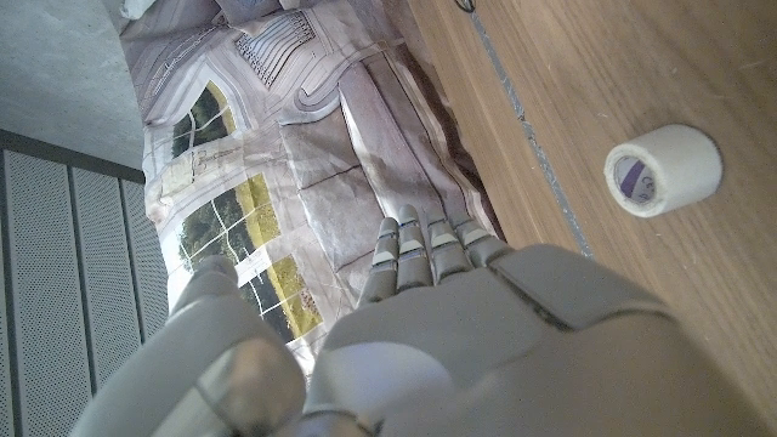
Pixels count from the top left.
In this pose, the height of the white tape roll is 1.0 inches.
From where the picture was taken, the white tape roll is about 5.3 inches away.
